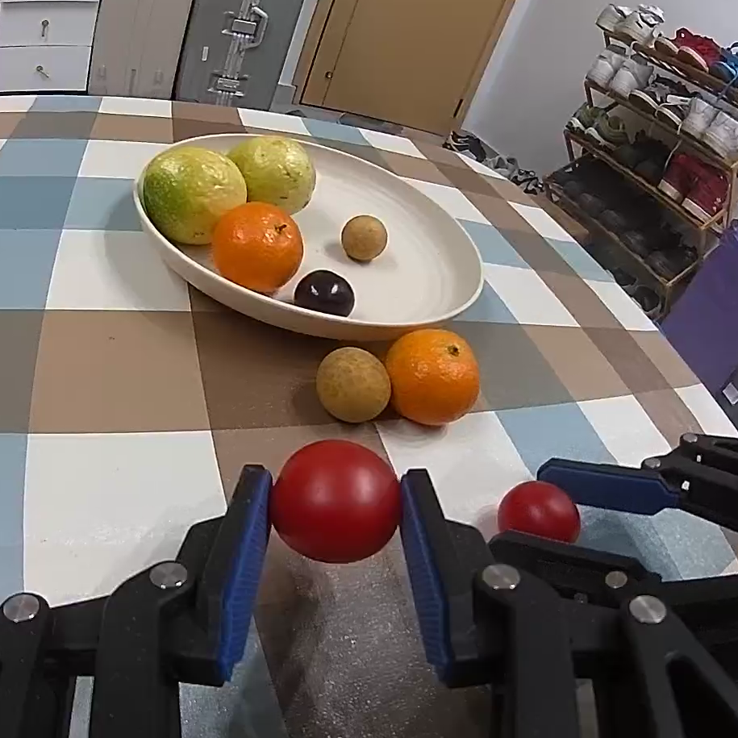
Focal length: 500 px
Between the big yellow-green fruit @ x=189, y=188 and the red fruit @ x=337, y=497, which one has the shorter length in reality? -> the red fruit
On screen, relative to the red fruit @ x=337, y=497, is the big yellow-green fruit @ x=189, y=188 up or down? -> up
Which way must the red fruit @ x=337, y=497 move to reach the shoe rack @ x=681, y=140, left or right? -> right
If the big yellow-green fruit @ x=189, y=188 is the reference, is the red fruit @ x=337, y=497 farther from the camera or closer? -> closer
